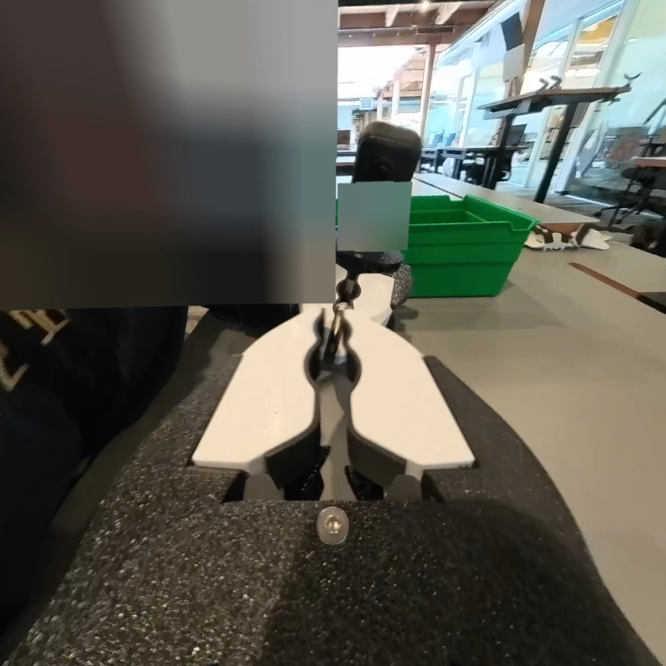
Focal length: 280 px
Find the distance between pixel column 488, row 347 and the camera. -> About 30.1 centimeters from the camera.
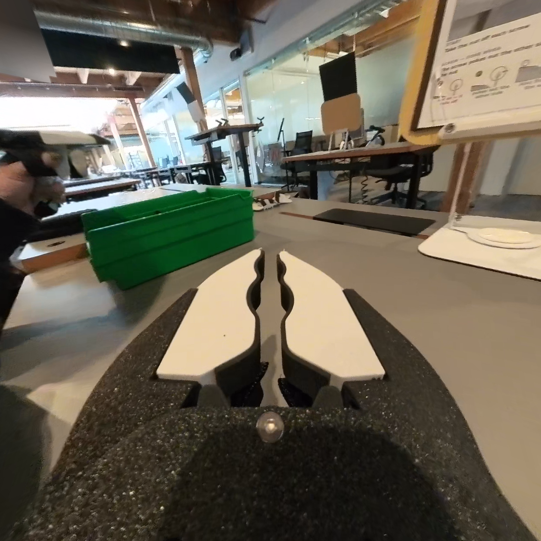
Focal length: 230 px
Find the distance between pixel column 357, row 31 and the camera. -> About 363.0 centimeters from the camera.
